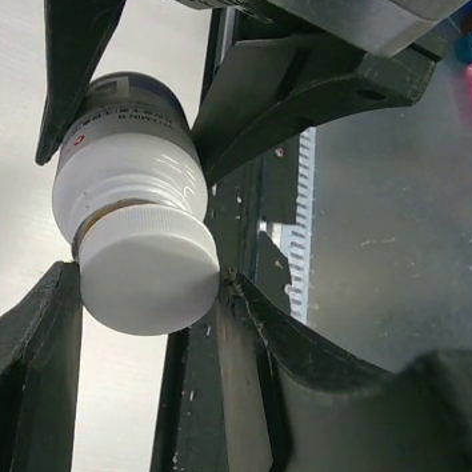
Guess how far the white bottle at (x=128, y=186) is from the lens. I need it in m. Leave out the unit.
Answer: 0.148
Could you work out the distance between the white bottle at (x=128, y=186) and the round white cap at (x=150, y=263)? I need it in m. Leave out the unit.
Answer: 0.025
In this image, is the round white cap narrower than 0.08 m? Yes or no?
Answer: yes
